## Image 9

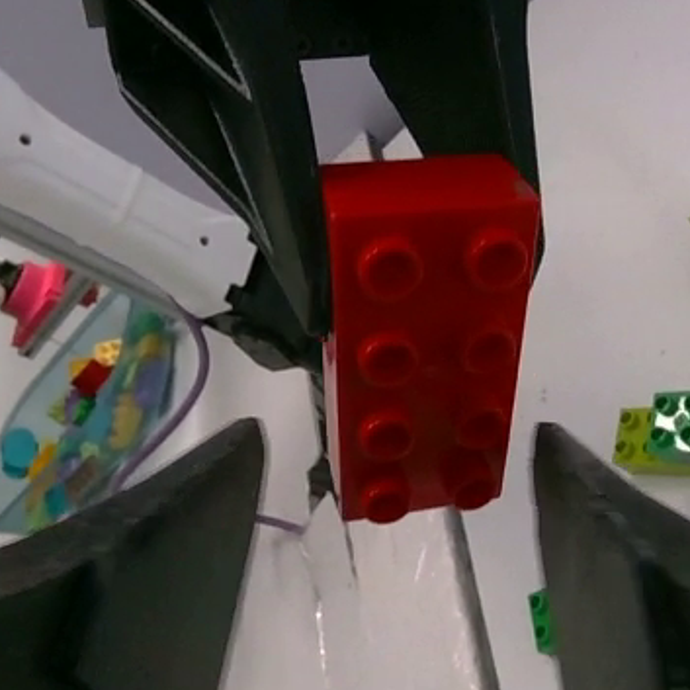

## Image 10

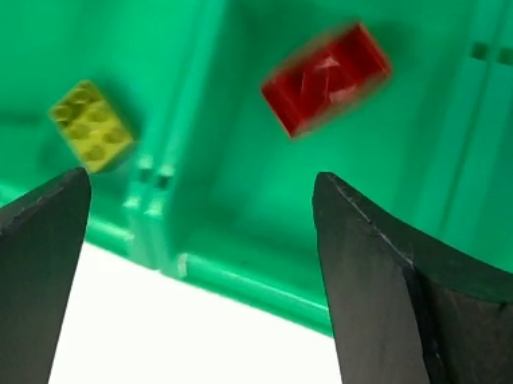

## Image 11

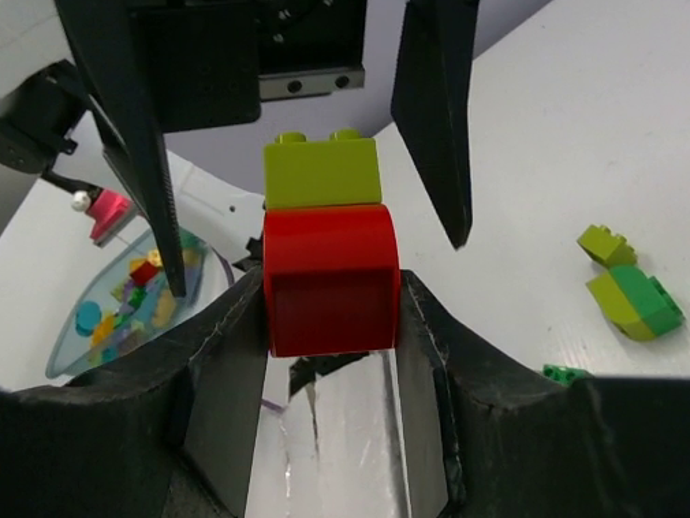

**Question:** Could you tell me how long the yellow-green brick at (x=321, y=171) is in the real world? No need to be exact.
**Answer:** 3 cm

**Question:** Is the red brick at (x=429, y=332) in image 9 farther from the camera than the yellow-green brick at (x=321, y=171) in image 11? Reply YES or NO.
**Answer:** NO

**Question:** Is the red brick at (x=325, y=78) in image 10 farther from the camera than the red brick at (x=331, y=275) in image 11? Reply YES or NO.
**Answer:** YES

